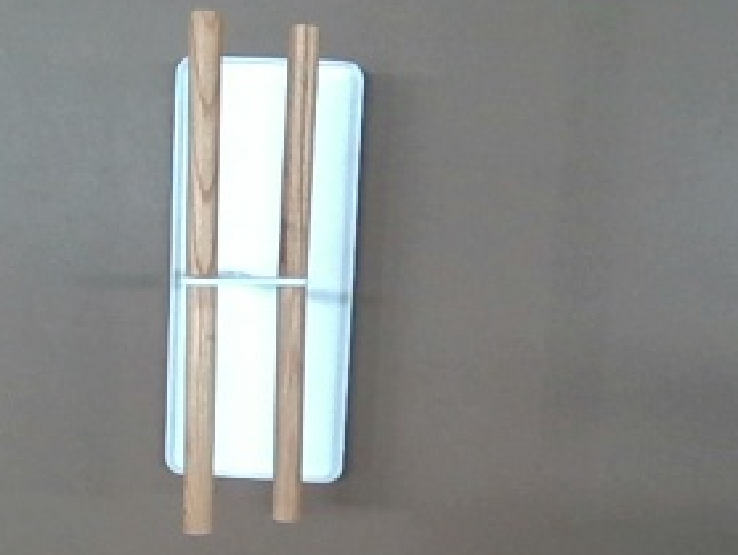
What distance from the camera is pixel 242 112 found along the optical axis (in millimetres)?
576

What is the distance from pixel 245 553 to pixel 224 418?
3.60 inches

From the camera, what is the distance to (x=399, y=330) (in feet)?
1.970

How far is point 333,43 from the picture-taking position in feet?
1.960

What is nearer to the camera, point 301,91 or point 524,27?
point 301,91

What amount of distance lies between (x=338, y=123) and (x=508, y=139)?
0.319 feet

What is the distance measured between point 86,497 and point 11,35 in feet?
0.889

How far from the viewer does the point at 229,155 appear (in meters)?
0.575

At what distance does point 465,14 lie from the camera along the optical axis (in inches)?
23.52

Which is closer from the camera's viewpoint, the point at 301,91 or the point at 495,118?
the point at 301,91

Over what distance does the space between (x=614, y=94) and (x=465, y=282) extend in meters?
0.133

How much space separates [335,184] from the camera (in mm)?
583

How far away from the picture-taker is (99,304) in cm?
60.0

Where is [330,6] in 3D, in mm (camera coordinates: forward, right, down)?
(597, -22, -150)

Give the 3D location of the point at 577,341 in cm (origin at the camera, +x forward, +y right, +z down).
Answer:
(60.1, 12.0, 3.8)

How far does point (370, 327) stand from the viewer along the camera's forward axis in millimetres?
600

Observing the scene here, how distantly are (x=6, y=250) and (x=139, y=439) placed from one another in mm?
135

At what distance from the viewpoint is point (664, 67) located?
59.8cm

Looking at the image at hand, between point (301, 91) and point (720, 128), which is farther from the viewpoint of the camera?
point (720, 128)

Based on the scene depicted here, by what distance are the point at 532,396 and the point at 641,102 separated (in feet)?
0.578

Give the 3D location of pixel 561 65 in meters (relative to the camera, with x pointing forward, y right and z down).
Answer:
(0.598, 0.107, -0.117)
